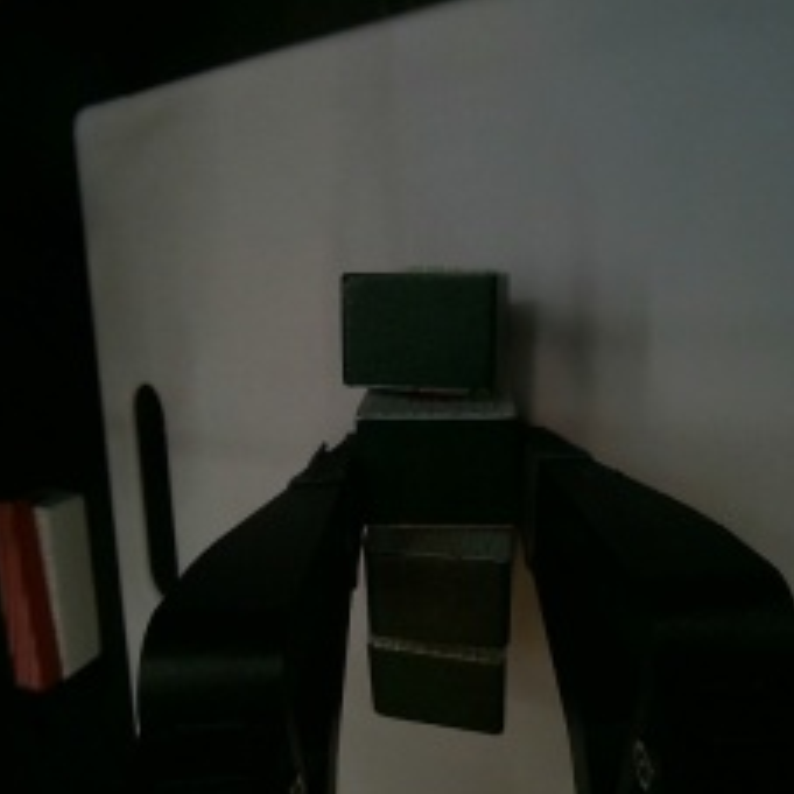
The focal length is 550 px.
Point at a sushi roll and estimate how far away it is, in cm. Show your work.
Position in the image: (424, 334)
Edges: (344, 334), (501, 334)
Size in pixels = 501 - 344 = 157 px
Actual size: about 3.7 cm
Depth = focal length * actual size / size in pixels = 550 * 3.7 / 157 = 13.0 cm
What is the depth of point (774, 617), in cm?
7.1
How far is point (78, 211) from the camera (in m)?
0.273
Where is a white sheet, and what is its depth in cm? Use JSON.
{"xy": [655, 257], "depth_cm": 15.5}
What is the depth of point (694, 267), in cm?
15.1
